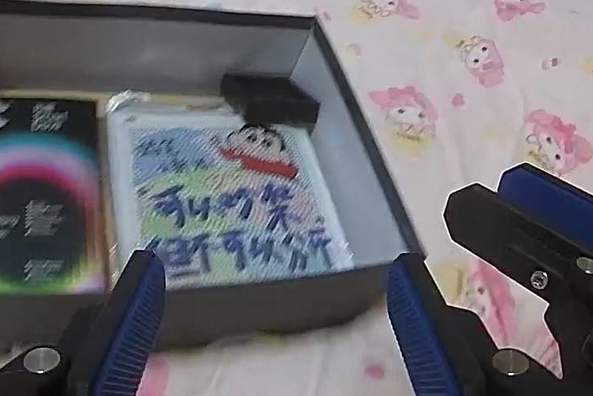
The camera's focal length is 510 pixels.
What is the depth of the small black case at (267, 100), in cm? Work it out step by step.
Actual size ≈ 8.4 cm
Opposite edges: (223, 98), (318, 103)
Size in pixels = √((318 − 223)² + (103 − 98)²) = 95 px
Distance from the camera = focal length × actual size / size in pixels = 510 × 8.4 / 95 = 45.1 cm
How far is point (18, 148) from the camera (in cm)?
33.2
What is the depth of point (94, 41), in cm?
39.0
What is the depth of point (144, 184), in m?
0.355
